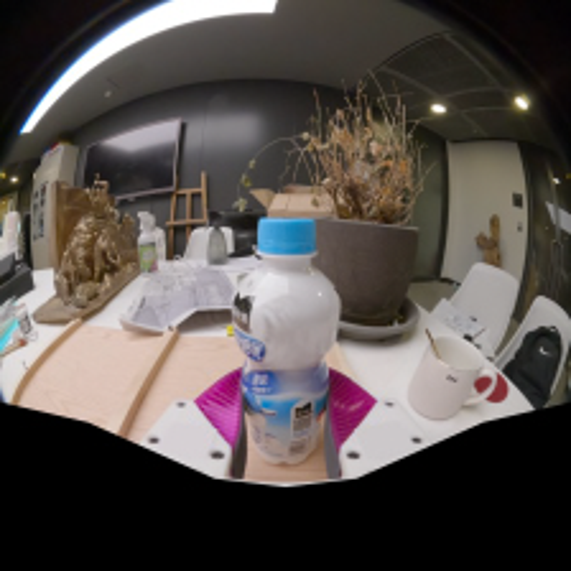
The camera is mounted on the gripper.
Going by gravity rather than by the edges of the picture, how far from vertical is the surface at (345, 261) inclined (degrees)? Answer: Approximately 5°
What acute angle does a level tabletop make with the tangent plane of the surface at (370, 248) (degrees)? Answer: Approximately 87°
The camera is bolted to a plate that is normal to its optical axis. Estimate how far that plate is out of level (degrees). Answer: Approximately 71°
